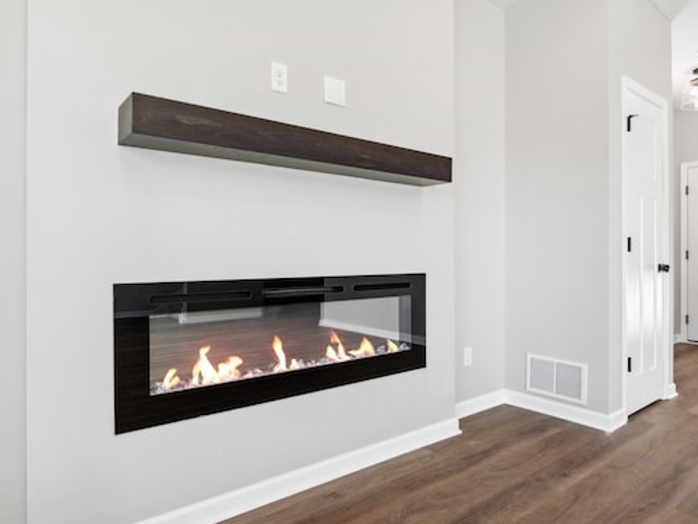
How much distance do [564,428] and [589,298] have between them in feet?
2.62

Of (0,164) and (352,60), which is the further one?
(352,60)

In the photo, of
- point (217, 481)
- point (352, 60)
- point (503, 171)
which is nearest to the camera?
point (217, 481)

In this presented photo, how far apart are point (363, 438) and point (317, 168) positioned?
4.22ft

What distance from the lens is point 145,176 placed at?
5.60 ft

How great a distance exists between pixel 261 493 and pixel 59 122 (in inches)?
61.2

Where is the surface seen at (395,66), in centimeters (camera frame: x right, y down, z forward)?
(24, -99, 240)

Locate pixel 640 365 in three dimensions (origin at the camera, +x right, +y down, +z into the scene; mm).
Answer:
(1925, 682, 3129)

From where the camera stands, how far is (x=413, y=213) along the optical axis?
253 cm

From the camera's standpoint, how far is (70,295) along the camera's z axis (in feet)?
5.16

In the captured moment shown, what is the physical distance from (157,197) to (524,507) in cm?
189

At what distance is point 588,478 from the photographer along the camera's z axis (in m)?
2.22

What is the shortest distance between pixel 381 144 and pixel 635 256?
79.7 inches

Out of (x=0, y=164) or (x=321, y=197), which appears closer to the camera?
(x=0, y=164)

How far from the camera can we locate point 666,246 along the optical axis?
343cm

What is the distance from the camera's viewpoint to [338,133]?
218 centimetres

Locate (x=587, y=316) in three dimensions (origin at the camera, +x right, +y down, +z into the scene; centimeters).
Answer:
(147, 34, 293)

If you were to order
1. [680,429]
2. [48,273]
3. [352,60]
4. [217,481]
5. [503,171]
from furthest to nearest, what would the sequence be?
[503,171] > [680,429] > [352,60] > [217,481] > [48,273]

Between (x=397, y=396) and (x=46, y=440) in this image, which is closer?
(x=46, y=440)

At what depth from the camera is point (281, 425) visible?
2.03 metres

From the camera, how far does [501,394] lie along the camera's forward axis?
3347 millimetres

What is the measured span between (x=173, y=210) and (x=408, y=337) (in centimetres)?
135

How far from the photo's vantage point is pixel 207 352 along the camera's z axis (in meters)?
1.91
